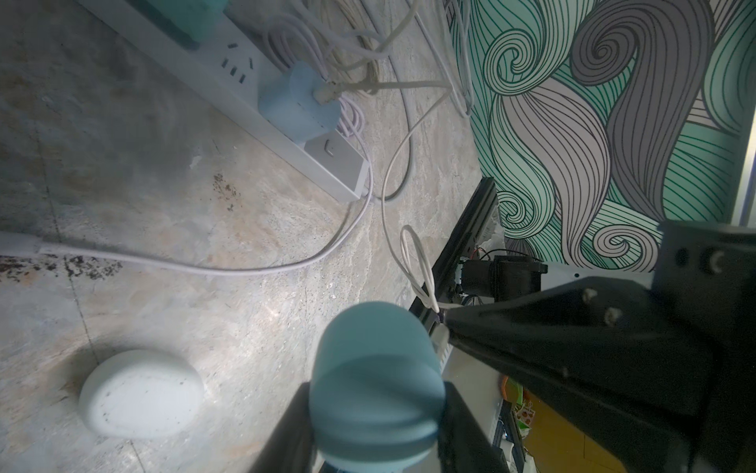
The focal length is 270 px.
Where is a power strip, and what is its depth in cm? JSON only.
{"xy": [226, 69], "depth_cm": 18.0}
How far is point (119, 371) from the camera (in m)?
0.148
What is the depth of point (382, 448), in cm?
7.9
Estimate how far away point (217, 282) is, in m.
0.205
